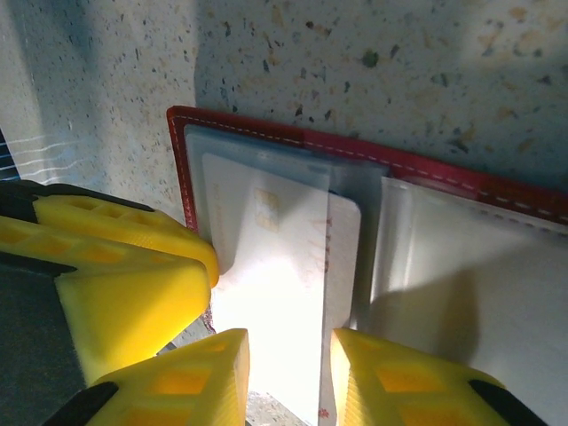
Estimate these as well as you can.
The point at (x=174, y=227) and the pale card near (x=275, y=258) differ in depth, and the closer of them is the pale card near (x=275, y=258).
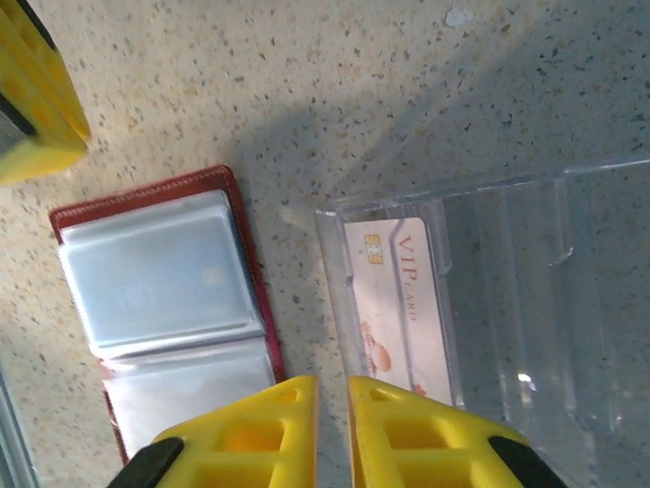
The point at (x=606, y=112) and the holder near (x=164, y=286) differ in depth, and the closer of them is the point at (x=606, y=112).
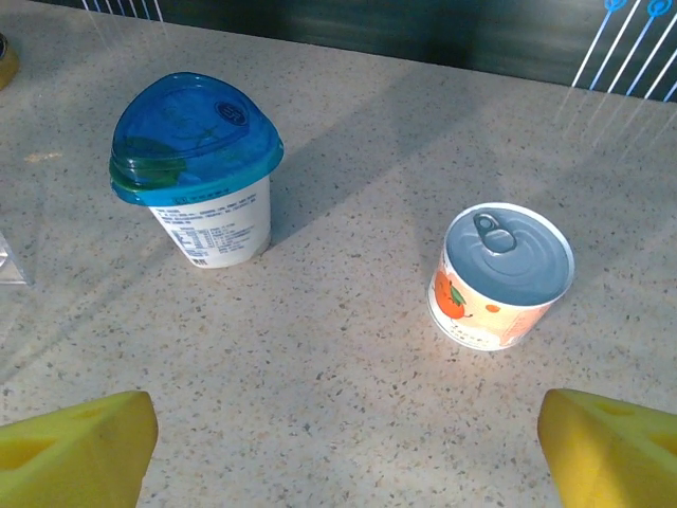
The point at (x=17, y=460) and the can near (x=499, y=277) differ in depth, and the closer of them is the point at (x=17, y=460).
